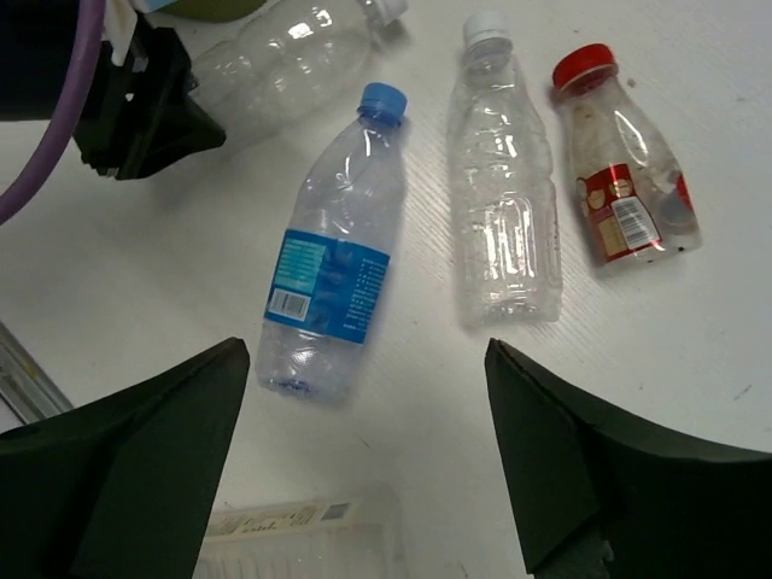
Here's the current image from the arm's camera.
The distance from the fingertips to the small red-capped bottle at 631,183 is 23 cm.
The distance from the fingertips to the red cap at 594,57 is 27 cm.
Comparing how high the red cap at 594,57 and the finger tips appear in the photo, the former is higher.
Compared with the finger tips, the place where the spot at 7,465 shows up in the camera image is lower.
